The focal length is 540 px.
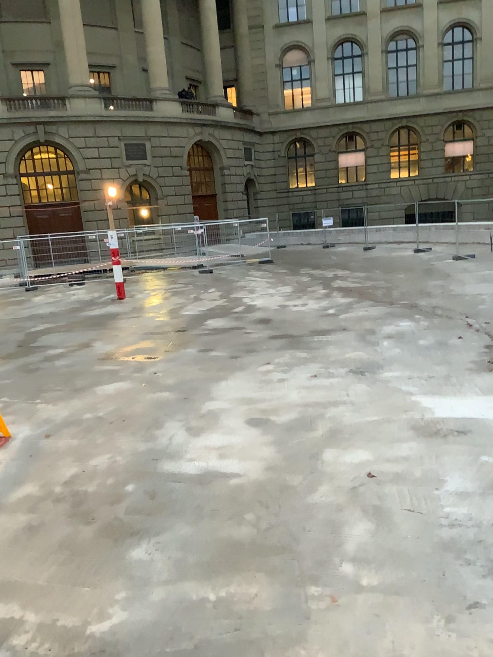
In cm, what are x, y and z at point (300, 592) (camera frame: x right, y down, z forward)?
(32, 156, 312)

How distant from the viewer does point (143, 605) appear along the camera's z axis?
3121 mm

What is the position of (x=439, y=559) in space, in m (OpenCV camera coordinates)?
(1.16, 1.43, 3.27)

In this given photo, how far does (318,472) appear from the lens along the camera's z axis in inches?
171

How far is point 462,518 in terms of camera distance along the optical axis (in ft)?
11.9

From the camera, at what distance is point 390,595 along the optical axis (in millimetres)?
3021

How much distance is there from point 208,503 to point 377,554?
4.31 ft

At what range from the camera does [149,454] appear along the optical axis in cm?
491

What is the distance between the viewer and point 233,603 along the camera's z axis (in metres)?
3.09

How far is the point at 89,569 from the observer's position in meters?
3.47

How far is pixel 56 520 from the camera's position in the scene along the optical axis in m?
4.03

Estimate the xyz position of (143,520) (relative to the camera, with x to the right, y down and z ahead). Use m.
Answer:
(-0.73, 1.44, 3.94)

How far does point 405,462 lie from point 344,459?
0.49 meters

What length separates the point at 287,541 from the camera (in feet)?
11.7
